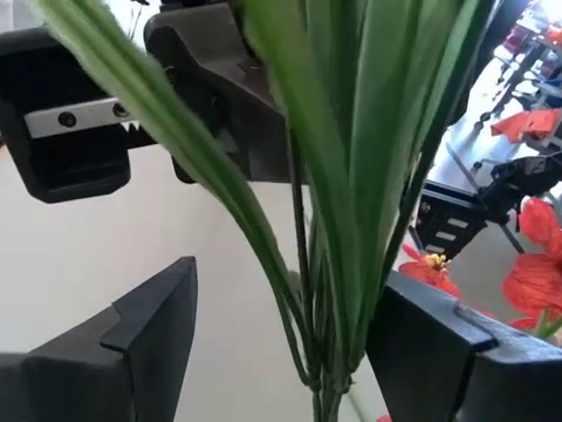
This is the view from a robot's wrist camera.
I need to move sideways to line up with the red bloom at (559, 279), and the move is 7.6 centimeters to the right.
